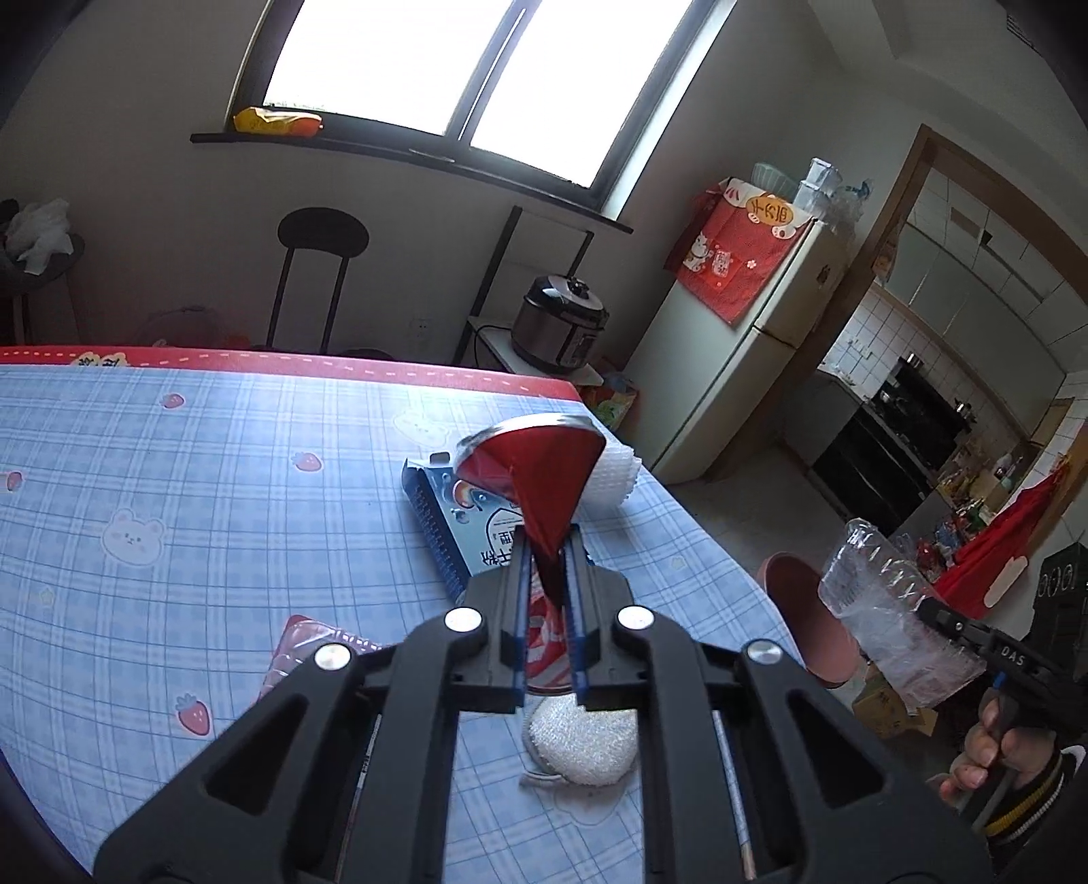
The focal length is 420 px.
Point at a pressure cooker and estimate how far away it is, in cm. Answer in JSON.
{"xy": [561, 320], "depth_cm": 122.9}
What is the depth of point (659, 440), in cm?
180.5
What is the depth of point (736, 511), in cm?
207.0
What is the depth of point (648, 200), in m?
1.48
